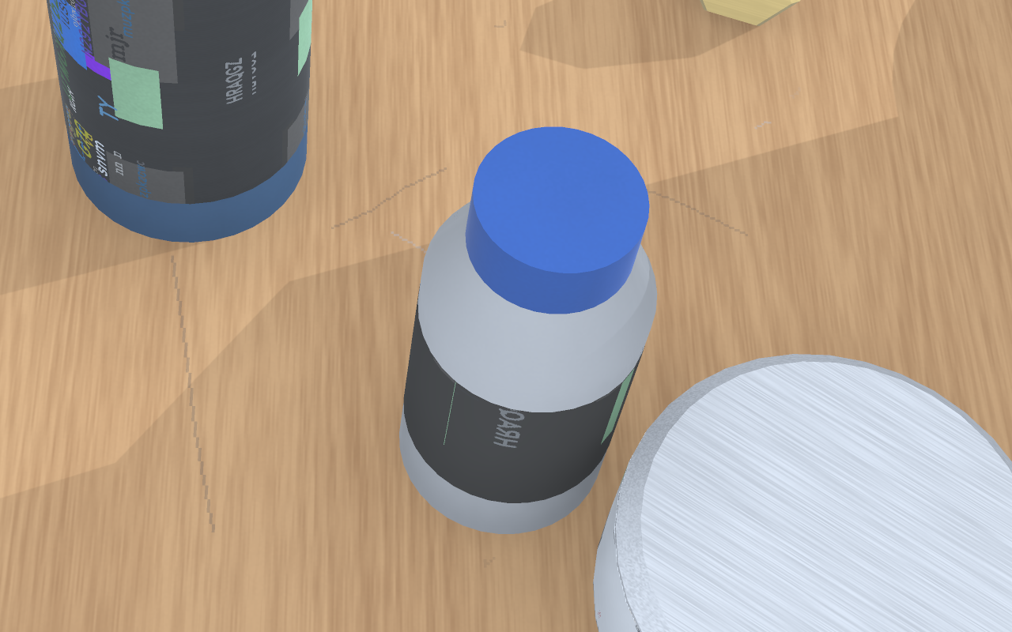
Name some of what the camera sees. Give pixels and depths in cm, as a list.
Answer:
- bottle (528, 332): 30.8 cm

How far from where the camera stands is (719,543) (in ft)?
1.090

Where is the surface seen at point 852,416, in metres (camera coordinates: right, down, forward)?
(0.068, 0.020, 0.350)

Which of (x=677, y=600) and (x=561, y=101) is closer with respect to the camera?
(x=677, y=600)

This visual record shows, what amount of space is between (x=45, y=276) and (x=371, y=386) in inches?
2.93

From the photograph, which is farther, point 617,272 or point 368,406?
point 368,406

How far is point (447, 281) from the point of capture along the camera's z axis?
0.315 metres

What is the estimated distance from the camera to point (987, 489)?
345 mm

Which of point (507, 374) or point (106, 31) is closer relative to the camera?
point (507, 374)

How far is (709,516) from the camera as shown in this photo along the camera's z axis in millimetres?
335

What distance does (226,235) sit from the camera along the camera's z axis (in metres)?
0.395

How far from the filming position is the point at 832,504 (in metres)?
0.339

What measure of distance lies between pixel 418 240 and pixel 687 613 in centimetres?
11.7

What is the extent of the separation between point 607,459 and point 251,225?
94 mm

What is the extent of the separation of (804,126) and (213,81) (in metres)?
0.153

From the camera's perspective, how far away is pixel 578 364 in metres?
0.313

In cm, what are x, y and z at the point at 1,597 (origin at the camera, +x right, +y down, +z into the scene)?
(-9.8, 5.5, 34.7)

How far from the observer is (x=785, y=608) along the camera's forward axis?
1.073 feet
